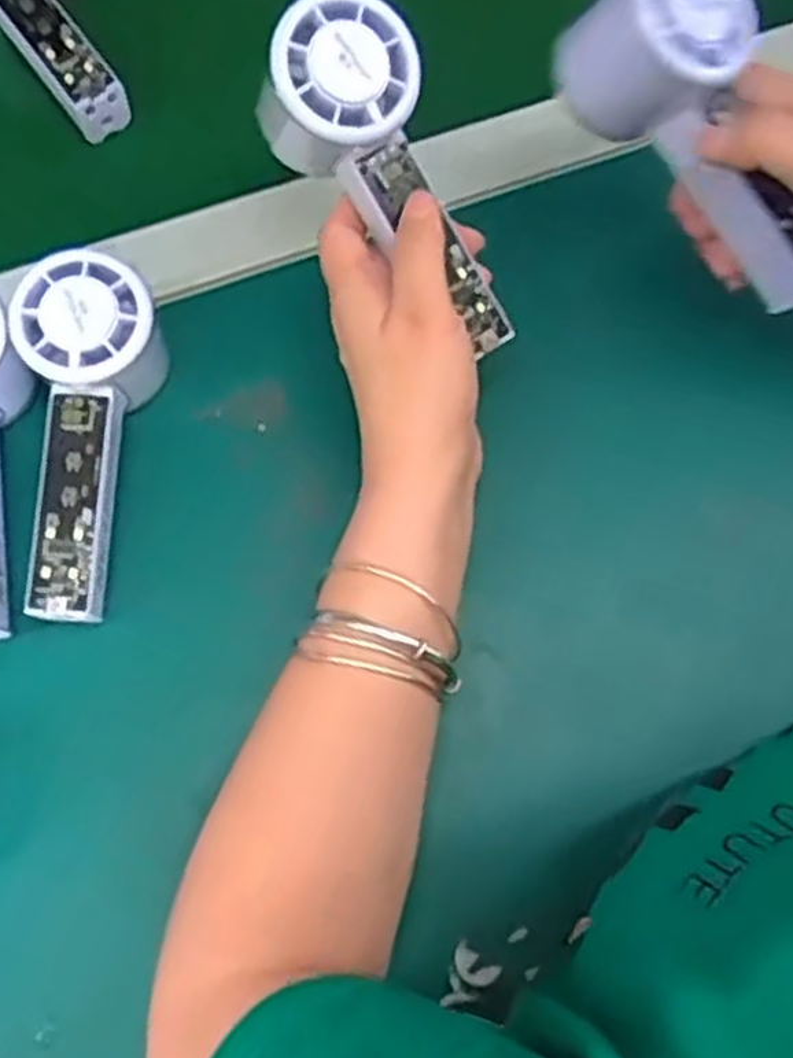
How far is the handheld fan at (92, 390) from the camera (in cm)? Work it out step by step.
Edge pixels: (82, 248), (101, 620)
Actual size: about 15.8 cm
Size in the image = sqrt((101 - 82)^2 + (620 - 248)^2) = 372 px
Focal length: about 1000 px
Depth = focal length * actual size / size in the image = 1000 * 15.8 / 372 = 42.5 cm
